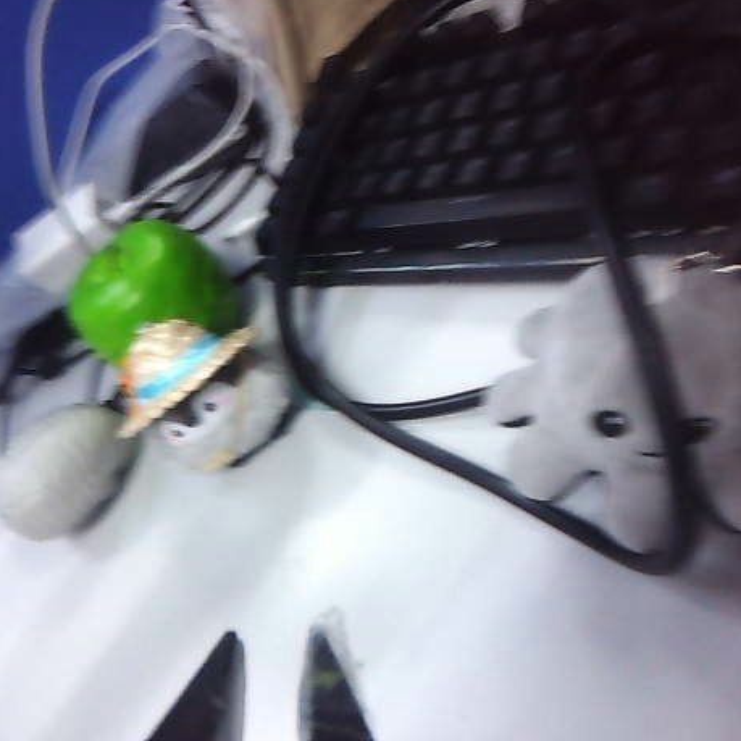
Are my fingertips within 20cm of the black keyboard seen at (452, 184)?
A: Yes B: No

B

